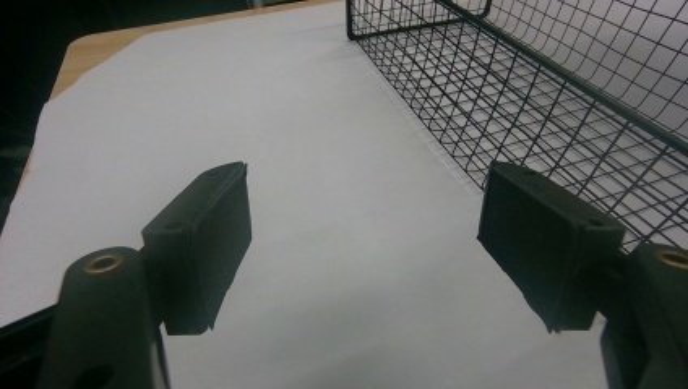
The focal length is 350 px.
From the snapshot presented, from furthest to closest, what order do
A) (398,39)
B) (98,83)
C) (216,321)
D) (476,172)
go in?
(398,39) > (98,83) > (476,172) > (216,321)

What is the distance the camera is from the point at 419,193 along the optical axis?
19.0cm

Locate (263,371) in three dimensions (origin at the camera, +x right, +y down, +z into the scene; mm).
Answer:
(-30, 65, 129)

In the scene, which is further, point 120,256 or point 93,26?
point 93,26

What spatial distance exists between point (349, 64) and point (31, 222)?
23.7 centimetres

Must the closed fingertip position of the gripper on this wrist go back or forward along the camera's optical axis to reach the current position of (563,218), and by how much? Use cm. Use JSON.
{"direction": "back", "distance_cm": 3.4}

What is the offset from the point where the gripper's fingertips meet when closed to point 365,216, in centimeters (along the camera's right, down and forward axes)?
(0.6, 1.6, 7.2)

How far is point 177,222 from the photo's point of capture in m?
0.07

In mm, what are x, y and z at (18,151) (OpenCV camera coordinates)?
(-1097, -146, 1178)

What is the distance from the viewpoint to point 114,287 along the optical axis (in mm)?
61

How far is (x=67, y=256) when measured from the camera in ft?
0.54

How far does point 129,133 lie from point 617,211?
292 mm

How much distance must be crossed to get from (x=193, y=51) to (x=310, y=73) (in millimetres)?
120

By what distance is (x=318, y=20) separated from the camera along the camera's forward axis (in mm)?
365

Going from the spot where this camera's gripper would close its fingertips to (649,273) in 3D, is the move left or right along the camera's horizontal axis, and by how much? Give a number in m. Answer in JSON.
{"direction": "right", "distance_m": 0.047}

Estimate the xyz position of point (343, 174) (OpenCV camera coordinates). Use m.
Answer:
(-0.001, -0.012, 0.201)

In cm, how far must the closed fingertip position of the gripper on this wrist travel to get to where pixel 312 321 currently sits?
6.8

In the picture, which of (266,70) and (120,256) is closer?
(120,256)

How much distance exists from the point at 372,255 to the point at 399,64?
7.49 inches

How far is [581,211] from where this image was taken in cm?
7.5

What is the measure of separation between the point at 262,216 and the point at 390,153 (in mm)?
85

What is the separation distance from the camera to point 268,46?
321mm

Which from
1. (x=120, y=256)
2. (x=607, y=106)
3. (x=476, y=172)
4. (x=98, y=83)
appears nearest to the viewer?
(x=120, y=256)

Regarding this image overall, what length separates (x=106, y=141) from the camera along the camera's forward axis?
0.23m

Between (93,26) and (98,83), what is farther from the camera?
(93,26)

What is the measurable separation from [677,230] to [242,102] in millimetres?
265

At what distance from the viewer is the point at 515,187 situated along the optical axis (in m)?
0.09
